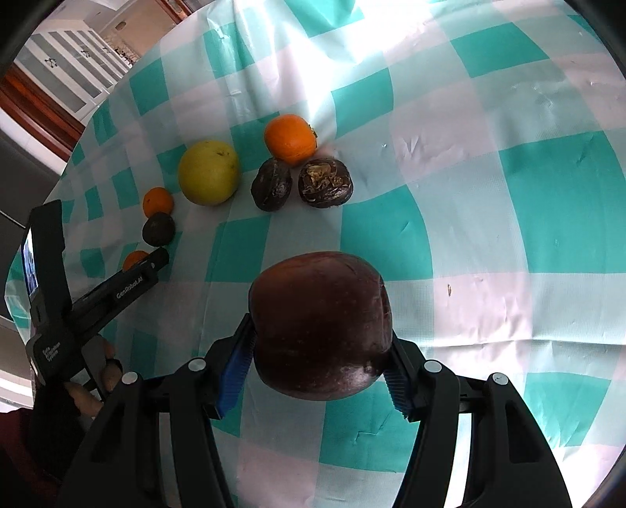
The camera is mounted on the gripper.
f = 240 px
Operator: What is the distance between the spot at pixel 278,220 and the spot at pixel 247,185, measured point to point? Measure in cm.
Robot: around 5.8 cm
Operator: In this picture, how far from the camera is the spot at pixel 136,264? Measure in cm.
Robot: around 16.0 cm
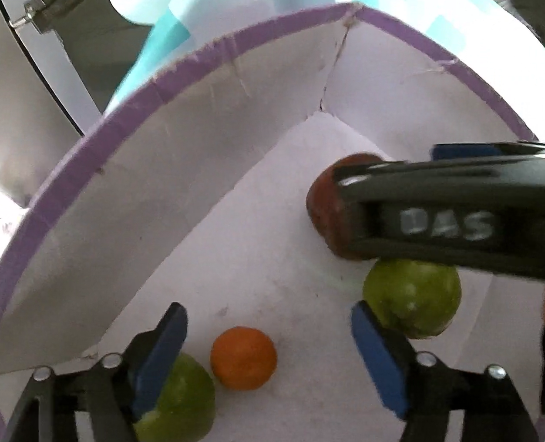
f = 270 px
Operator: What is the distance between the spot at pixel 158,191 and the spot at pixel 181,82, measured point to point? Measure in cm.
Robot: around 5.6 cm
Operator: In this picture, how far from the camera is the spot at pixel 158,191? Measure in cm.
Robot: around 12.5 cm
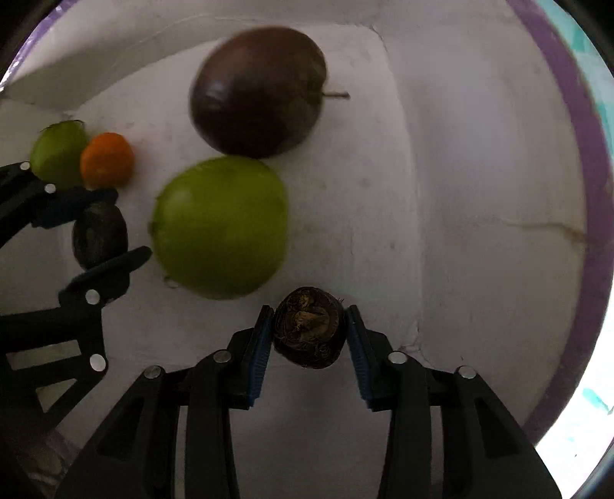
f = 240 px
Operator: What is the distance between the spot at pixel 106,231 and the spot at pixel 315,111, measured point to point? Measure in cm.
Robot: around 11.2 cm
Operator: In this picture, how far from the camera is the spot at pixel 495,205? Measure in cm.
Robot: around 6.9 cm
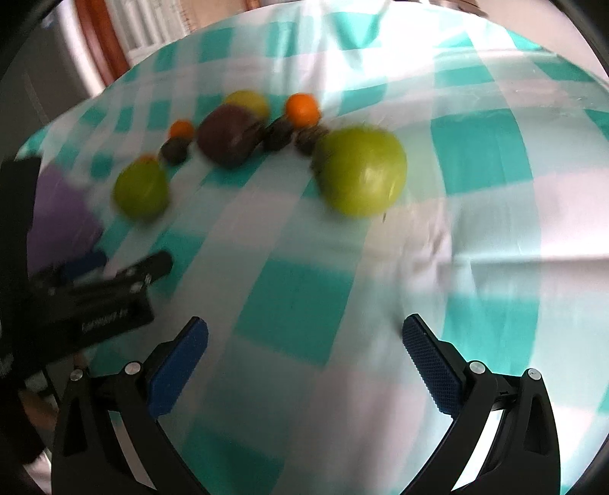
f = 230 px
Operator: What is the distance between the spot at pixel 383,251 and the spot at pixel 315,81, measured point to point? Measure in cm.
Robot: around 21.4 cm
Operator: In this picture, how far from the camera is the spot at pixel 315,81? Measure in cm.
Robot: around 21.4 cm
